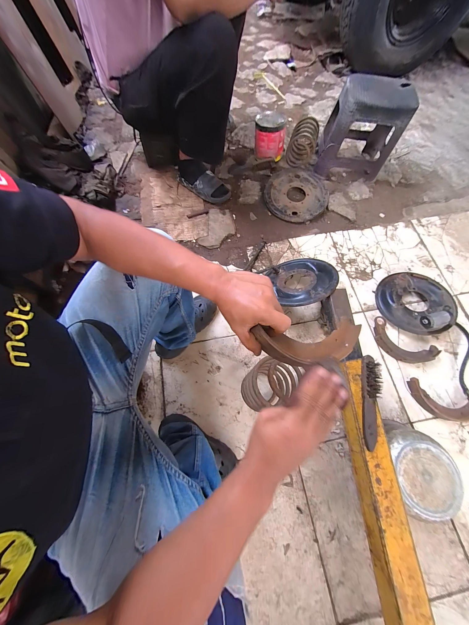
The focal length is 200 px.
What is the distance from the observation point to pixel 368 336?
2.523 ft

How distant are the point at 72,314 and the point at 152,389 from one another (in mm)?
434

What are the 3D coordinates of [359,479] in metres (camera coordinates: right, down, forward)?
(0.318, 0.424, 0.515)

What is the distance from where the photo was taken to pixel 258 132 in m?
1.001

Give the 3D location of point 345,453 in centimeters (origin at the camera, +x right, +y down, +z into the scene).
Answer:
(35.5, 45.1, 64.7)

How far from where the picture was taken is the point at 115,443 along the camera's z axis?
0.329 meters

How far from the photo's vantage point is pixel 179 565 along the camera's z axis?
0.689ft

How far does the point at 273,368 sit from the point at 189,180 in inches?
41.92

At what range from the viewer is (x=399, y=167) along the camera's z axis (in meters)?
1.095

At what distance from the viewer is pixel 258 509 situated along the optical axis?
0.226m

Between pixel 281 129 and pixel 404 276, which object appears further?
pixel 281 129

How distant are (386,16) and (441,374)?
71.25 inches

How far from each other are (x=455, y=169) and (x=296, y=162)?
0.830 meters

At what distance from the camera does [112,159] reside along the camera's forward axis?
1034 mm

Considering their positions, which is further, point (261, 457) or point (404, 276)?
point (404, 276)

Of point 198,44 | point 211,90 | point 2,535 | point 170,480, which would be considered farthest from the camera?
point 211,90

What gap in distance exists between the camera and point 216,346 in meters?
0.765

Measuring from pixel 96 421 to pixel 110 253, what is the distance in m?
0.274

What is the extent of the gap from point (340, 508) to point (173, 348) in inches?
27.31

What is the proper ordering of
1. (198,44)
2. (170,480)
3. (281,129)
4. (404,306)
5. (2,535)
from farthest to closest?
1. (281,129)
2. (404,306)
3. (198,44)
4. (170,480)
5. (2,535)

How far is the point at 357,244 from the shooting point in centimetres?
93.1

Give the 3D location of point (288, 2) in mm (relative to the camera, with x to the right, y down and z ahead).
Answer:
(412, -2356, 1541)
